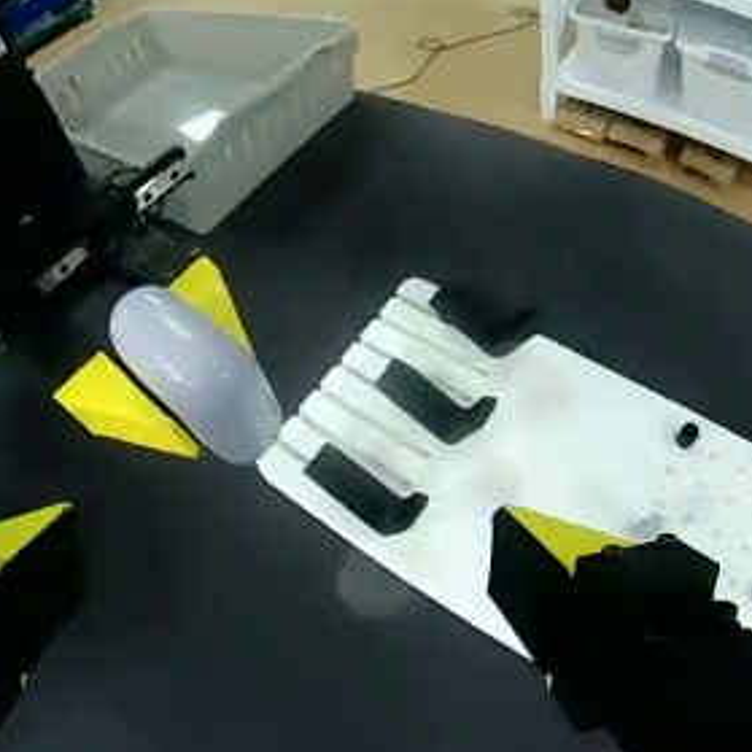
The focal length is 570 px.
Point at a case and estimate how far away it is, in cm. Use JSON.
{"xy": [195, 373], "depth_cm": 13.4}
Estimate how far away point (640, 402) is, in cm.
27.5
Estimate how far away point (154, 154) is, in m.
0.55
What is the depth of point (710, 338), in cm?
28.9
